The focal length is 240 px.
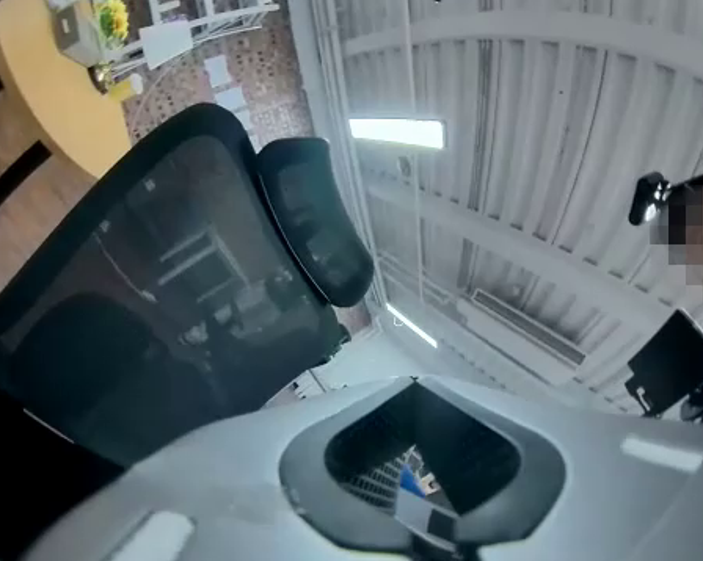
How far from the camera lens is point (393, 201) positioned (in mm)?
2538

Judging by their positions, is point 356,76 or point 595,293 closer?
point 595,293

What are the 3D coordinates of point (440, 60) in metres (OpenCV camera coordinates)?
(0.626, -1.778, 1.340)

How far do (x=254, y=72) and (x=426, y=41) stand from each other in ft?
5.409

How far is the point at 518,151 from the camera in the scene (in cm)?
132.4

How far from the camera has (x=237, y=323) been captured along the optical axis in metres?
0.393

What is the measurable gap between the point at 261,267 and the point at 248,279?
0.095ft

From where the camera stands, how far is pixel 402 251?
3194mm

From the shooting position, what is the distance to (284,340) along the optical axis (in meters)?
0.468

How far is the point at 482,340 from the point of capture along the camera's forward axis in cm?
260.9

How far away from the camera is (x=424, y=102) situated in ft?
5.658

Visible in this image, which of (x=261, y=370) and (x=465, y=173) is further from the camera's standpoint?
(x=465, y=173)

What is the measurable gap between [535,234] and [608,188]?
716 millimetres

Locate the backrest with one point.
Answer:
(149, 273)

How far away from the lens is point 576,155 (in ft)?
3.203

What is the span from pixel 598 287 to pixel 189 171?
2292 mm

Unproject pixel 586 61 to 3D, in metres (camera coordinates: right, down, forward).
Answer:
(1.281, -1.264, 0.585)

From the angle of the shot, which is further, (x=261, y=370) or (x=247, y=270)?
(x=261, y=370)
